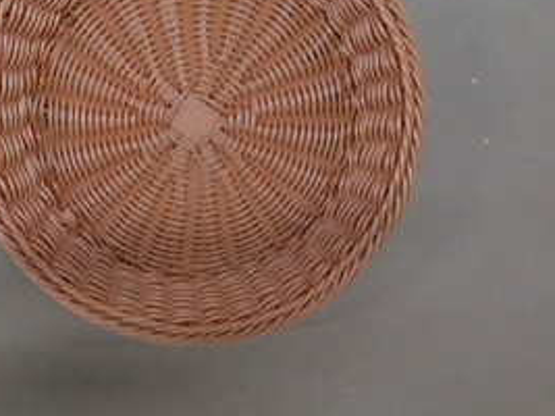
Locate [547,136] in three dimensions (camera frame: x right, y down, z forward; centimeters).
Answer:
(18.8, -4.9, 59.9)

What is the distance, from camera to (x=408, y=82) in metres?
0.521

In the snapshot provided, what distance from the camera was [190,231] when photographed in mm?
568

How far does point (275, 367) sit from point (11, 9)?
1.028 feet

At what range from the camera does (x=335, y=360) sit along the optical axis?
60.9 cm

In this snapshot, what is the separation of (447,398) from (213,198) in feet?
0.781

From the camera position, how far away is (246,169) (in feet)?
1.853

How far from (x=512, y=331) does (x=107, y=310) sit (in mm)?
303

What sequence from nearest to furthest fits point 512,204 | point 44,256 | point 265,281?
point 44,256 → point 265,281 → point 512,204

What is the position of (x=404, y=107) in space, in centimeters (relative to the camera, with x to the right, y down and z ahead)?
(7.8, -6.3, 52.7)

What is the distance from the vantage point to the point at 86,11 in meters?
0.533

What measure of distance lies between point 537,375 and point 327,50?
0.960 feet

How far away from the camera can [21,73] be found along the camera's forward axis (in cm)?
52.0

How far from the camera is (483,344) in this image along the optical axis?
62.0 centimetres

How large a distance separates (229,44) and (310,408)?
0.904 feet

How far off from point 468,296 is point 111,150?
0.282 m

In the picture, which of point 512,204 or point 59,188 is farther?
point 512,204

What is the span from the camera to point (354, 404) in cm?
61.6

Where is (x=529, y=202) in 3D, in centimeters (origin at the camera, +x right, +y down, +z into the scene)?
(17.8, -0.3, 60.6)

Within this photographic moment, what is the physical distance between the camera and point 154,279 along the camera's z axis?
1.846 ft

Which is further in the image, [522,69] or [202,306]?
[522,69]

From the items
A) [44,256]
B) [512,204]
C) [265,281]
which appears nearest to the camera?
[44,256]

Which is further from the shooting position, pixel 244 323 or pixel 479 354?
pixel 479 354
